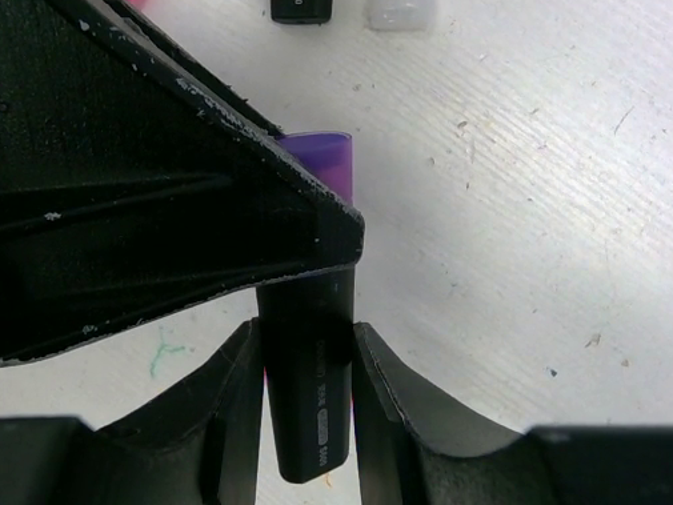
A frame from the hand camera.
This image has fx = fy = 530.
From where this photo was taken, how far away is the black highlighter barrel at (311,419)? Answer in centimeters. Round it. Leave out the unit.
15
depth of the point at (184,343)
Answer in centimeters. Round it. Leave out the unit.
24
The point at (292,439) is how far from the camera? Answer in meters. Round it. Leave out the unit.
0.15
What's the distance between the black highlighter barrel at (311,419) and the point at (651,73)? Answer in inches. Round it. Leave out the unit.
7
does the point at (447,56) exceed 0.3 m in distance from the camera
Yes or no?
no
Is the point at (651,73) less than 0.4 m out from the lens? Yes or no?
yes
